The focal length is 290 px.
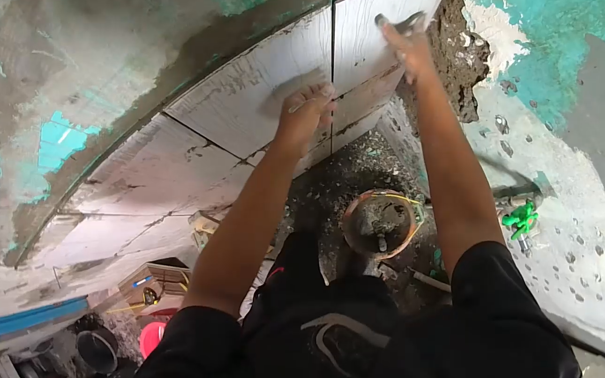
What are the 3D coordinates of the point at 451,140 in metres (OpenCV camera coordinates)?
(0.200, -0.062, 0.348)

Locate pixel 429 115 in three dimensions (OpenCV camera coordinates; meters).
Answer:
(0.179, -0.101, 0.369)

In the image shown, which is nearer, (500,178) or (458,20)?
(458,20)

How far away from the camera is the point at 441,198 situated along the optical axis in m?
0.350

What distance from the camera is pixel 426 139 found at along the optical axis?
377 mm

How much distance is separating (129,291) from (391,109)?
4.626 feet

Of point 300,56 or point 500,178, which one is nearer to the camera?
point 300,56

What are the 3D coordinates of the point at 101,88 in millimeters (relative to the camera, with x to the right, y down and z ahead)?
(-211, -95, 232)

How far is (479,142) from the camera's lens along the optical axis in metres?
0.615

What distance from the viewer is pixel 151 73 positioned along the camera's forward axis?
0.872 feet

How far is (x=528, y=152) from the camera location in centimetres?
45.4

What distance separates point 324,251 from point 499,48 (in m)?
1.126

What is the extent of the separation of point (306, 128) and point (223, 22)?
17.2 centimetres

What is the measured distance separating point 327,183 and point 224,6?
3.764 feet

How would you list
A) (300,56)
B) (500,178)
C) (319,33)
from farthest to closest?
(500,178) → (300,56) → (319,33)

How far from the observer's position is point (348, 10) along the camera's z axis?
1.094 ft

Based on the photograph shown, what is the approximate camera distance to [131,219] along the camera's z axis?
566 millimetres

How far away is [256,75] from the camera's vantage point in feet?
1.235

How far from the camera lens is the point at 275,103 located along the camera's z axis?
1.616 ft

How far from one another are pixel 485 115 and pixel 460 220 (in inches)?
13.65

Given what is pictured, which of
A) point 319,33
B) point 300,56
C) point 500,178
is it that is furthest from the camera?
point 500,178

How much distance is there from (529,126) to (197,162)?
0.637m
